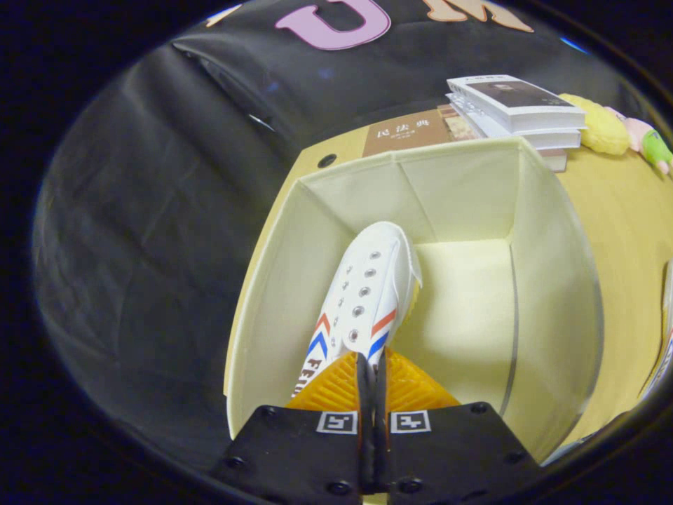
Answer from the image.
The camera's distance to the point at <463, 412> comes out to 5.3 centimetres.
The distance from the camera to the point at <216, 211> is 67.6 centimetres.
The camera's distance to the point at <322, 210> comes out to 22.7 centimetres.
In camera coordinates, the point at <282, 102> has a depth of 66.7 centimetres.
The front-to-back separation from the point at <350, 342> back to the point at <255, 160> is 64.1 centimetres.
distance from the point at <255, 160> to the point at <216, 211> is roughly 27.0 centimetres
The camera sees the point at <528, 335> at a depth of 13.2 centimetres.
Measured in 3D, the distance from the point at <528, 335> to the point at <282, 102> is 97.5 centimetres.
